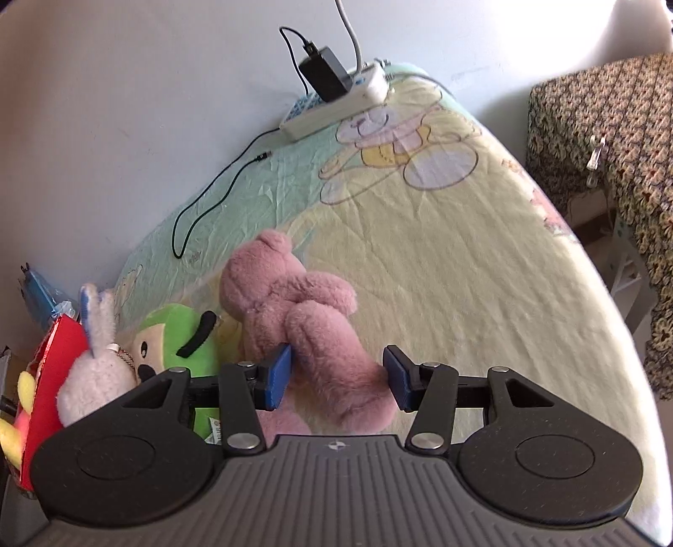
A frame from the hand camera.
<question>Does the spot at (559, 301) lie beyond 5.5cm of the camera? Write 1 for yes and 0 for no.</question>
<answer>1</answer>
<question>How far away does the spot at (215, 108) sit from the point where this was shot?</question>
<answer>47.4cm.</answer>
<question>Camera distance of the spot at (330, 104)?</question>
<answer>36.6cm.</answer>
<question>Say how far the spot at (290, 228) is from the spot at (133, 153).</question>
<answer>47.0cm.</answer>
